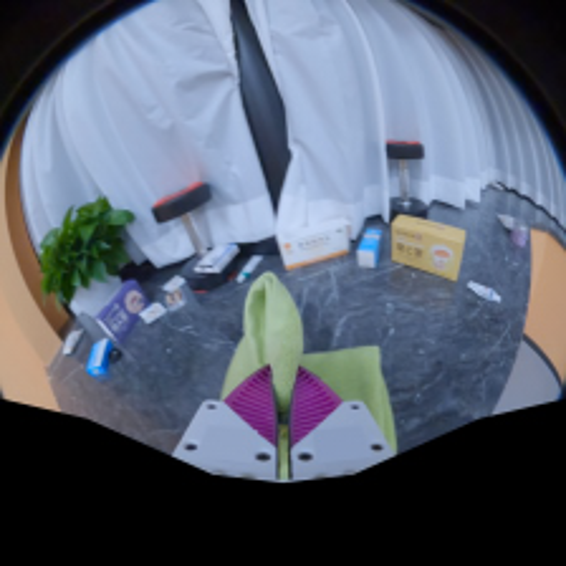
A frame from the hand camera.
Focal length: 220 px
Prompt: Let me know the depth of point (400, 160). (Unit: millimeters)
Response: 531 mm

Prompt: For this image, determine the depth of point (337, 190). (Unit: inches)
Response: 19.7 in

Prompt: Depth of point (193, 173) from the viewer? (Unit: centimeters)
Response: 48.6 cm

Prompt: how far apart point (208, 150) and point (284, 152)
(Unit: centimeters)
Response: 18.0 cm

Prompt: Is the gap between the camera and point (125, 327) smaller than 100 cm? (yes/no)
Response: yes

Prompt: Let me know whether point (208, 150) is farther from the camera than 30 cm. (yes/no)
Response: yes

